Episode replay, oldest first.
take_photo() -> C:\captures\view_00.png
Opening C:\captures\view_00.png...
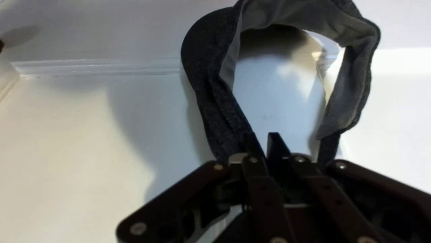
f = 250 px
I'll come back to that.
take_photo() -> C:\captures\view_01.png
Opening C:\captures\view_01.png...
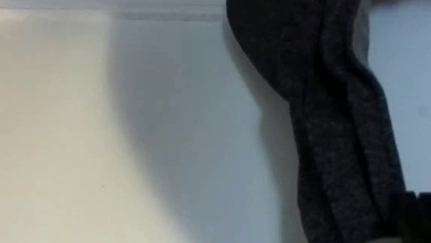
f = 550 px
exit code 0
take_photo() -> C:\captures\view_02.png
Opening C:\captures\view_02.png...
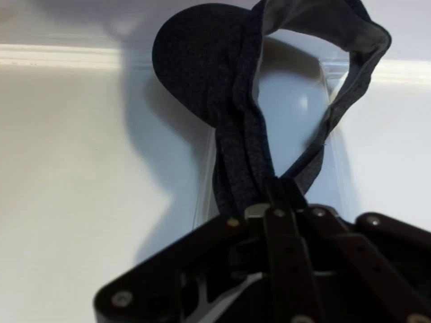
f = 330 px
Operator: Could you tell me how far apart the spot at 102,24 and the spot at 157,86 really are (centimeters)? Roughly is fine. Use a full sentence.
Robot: Going straight from the spot at 102,24 to the spot at 157,86 covers 14 cm.
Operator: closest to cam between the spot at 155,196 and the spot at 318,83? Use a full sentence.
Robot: In the comparison between the spot at 155,196 and the spot at 318,83, the closer to the camera is the spot at 155,196.
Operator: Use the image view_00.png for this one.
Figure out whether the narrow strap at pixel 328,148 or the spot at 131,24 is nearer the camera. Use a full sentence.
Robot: Of the spot at 131,24 and the narrow strap at pixel 328,148, the camera is closer to the narrow strap at pixel 328,148.
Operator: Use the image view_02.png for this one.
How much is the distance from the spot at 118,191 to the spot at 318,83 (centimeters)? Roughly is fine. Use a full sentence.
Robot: The 3D distance between the spot at 118,191 and the spot at 318,83 comes to 23 cm.
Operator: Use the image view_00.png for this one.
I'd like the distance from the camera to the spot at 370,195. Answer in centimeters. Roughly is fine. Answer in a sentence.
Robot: The distance between the camera and the spot at 370,195 comes out to 11 cm.
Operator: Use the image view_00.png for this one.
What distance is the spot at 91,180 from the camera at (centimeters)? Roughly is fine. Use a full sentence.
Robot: Looking through the camera, the spot at 91,180 is about 23 cm away.
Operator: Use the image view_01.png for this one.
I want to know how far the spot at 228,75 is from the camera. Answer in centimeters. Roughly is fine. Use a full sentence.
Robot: By my estimate, the spot at 228,75 is 31 cm from the camera.
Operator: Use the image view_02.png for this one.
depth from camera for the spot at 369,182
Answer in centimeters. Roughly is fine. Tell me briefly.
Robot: The spot at 369,182 sits 28 cm from the camera.
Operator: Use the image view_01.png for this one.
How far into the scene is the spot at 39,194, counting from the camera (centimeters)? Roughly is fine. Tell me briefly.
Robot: The depth of the spot at 39,194 is 28 cm.
